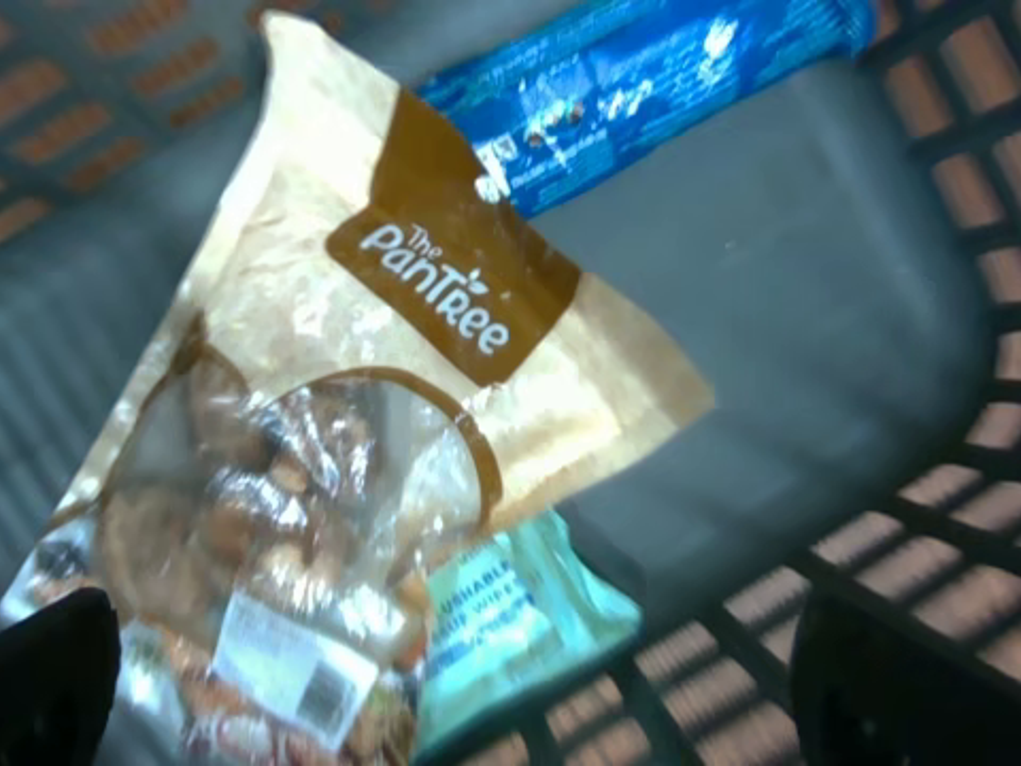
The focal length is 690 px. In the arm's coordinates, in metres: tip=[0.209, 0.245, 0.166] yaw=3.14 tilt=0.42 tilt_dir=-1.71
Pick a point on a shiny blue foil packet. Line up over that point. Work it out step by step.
Shiny blue foil packet: pixel (562, 105)
Where the gripper would land: (419, 486)
Error right in the image ≈ 0.042 m
Error up in the image ≈ 0.114 m
Image right, in the arm's axes = (cos(yaw), sin(yaw)) = (cos(3.14), sin(3.14)) = (-1.000, 0.002)
Image up, in the arm's axes = (-sin(yaw), cos(yaw)) = (-0.002, -1.000)
Move = error right × image right + error up × image up = 0.042 × (-1.000, 0.002) + 0.114 × (-0.002, -1.000) = (-0.042, -0.114) m
Goal = tip + move = (0.209, 0.245) + (-0.042, -0.114) = (0.167, 0.131) m
Distance to move = √((-0.042)² + (-0.114)²) = 0.121 m
Lined up already (within 0.02 m)? 0.121 ≥ 0.02, so no
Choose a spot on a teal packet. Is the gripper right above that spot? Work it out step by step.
Teal packet: pixel (530, 615)
Where the gripper would land: (419, 486)
Error right in the image ≈ 0.037 m
Error up in the image ≈ -0.048 m
Image right, in the arm's axes = (cos(yaw), sin(yaw)) = (cos(3.14), sin(3.14)) = (-1.000, 0.002)
Image up, in the arm's axes = (-sin(yaw), cos(yaw)) = (-0.002, -1.000)
Move = error right × image right + error up × image up = 0.037 × (-1.000, 0.002) + (-0.048) × (-0.002, -1.000) = (-0.037, 0.048) m
Goal = tip + move = (0.209, 0.245) + (-0.037, 0.048) = (0.172, 0.293) m
Distance to move = √((-0.037)² + 0.048²) = 0.061 m
Lined up (within 0.02 m)? 0.061 ≥ 0.02, so no
